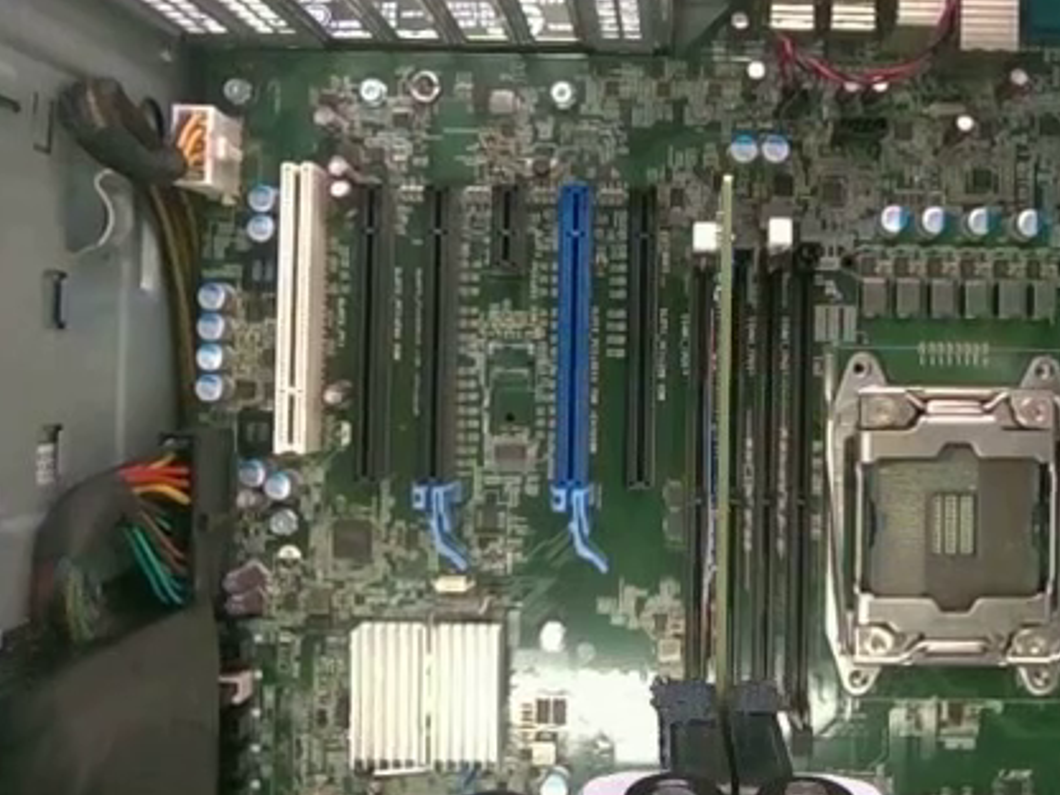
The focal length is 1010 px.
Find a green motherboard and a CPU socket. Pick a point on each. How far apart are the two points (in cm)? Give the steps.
Green motherboard: at (768, 240), depth ≈ 29.6 cm
CPU socket: at (956, 551), depth ≈ 30.4 cm
Difference in the image plane ≈ 11.0 cm
Depth difference = 30.4 − 29.6 = 0.8 cm
Straight-line distance = √(difference in the image plane² + depth difference²) = √(11.0² + 0.8²) = 11.0 cm
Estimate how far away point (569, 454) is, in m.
0.30
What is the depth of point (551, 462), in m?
0.31
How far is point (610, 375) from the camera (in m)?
0.31
